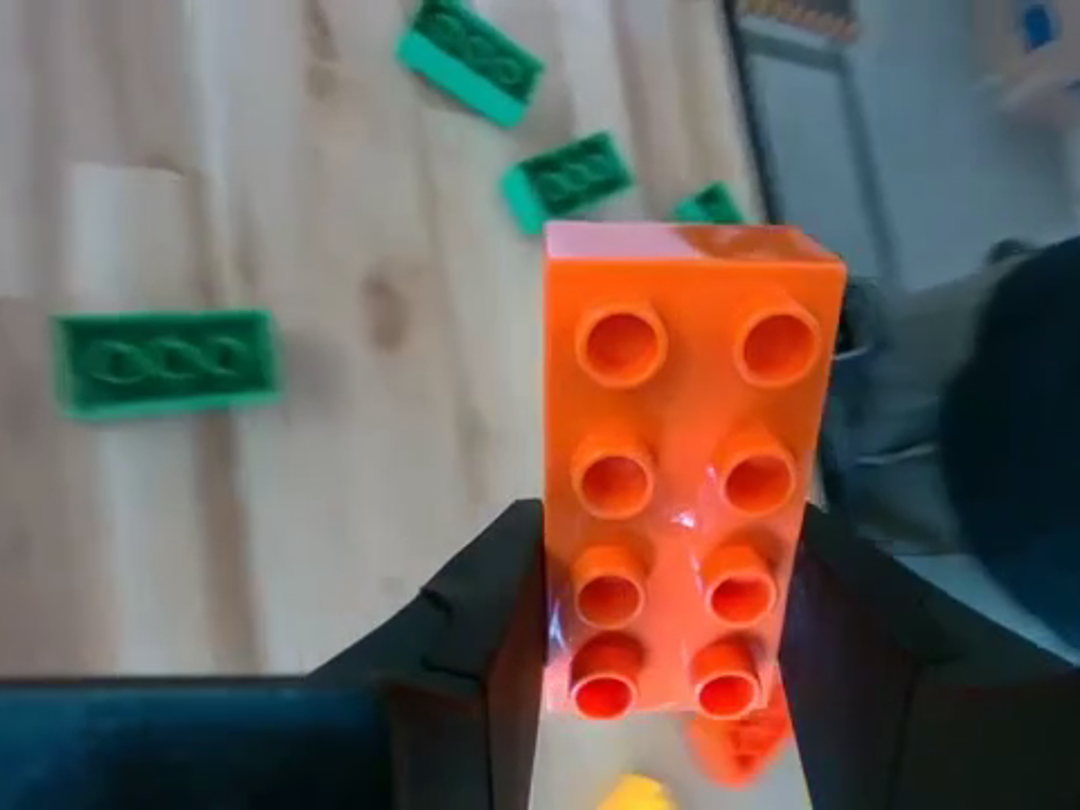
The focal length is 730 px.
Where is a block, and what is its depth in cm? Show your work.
Location: (149, 363)
Endpoints: (167, 314), (169, 413)
Apparent span = √((169 − 167)² + (413 − 314)²) = 99 px
Real span ≈ 3.4 cm
Distance from the camera = focal length × real span ÷ apparent span = 730 × 3.4 ÷ 99 = 25.1 cm
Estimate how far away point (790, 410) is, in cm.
8.2
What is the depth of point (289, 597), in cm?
27.2
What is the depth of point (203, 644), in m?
0.254
